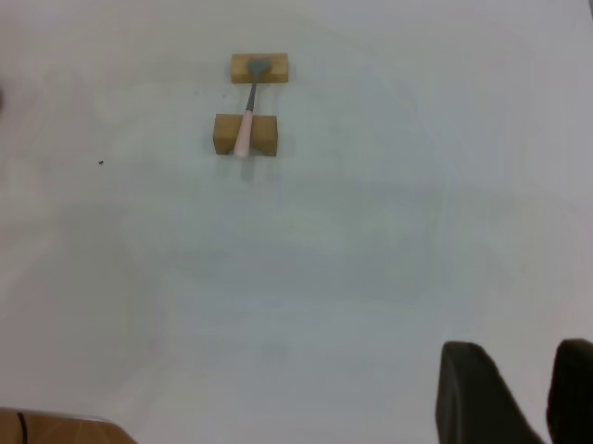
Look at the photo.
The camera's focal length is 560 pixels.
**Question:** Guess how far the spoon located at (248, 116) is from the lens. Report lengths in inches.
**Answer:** around 21.6 in

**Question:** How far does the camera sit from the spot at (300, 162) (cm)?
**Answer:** around 56.3 cm

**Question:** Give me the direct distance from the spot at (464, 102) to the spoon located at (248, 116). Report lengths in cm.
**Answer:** around 23.1 cm

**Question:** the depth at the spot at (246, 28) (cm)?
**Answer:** around 65.3 cm

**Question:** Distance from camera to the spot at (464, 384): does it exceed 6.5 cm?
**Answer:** yes

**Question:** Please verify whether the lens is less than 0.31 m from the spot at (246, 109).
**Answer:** no

